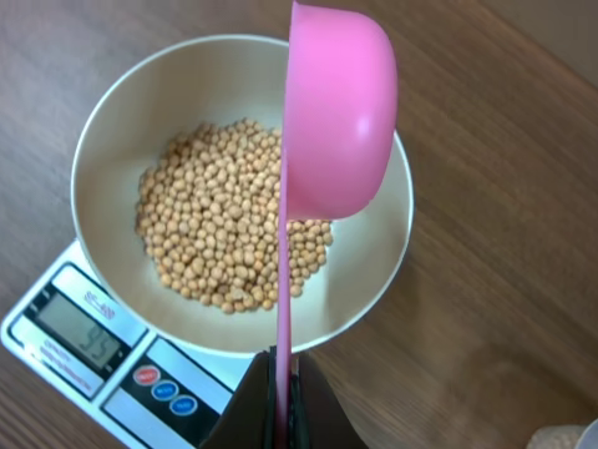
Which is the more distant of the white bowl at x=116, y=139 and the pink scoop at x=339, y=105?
That would be the white bowl.
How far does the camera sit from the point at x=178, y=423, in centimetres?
I'd say 23.9 centimetres.
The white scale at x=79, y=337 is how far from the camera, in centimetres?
It's 24.0 centimetres away.
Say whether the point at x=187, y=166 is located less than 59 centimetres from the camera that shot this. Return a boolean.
true
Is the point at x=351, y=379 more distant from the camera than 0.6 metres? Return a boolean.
false
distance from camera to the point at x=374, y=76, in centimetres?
Estimated at 11.7 centimetres.
